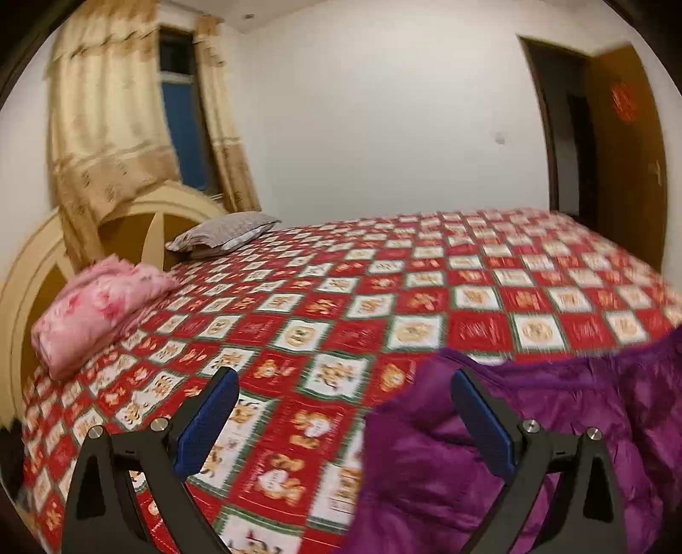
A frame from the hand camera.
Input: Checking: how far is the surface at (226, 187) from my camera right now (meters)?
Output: 1.59 metres.
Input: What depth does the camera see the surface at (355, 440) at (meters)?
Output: 0.24 metres.
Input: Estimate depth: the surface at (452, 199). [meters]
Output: 1.89 metres.
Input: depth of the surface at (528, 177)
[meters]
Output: 1.62 metres.
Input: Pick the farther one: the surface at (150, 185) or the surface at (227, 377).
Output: The surface at (150, 185).
